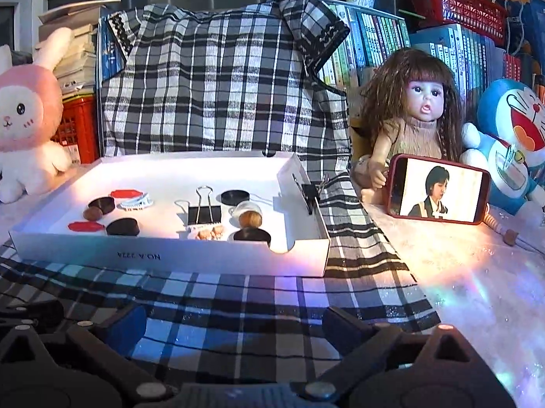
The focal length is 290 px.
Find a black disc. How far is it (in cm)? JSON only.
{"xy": [232, 197], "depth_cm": 34.0}
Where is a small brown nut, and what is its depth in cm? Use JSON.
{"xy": [250, 218], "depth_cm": 27.5}
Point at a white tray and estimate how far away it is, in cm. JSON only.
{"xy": [172, 178], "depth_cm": 40.2}
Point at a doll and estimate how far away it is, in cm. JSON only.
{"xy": [411, 101], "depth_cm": 30.9}
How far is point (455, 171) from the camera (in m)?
0.29
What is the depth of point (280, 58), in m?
0.38
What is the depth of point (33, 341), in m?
0.07
